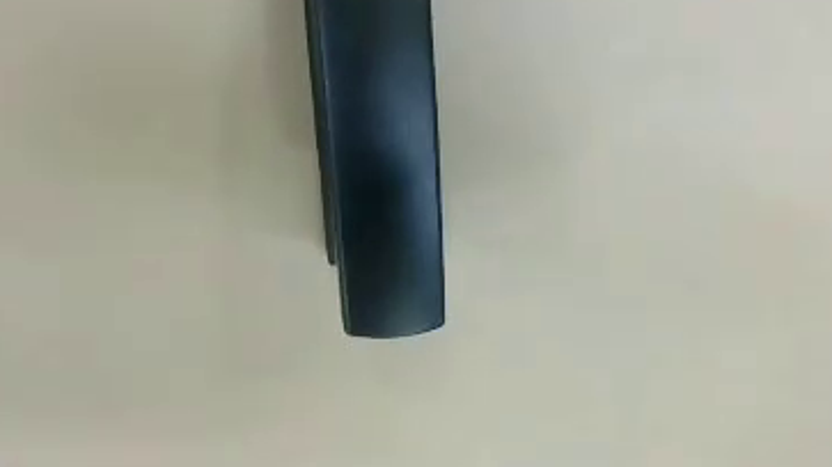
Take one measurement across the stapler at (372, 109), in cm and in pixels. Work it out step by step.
Actual span ~ 3.0 cm
Opposite edges: (315, 114), (436, 104)
Apparent span = sqrt((436 - 315)**2 + (114 - 104)**2) = 121 px
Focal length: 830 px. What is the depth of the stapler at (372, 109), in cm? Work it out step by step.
Depth = focal length * actual span / apparent span = 830 * 3.0 / 121 = 20.6 cm
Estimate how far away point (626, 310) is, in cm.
29.9
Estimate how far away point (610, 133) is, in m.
0.257
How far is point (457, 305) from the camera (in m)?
0.293
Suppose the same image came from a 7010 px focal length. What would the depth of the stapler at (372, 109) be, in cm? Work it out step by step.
Depth = focal length * actual span / apparent span = 7010 * 3.0 / 121 = 173.8 cm
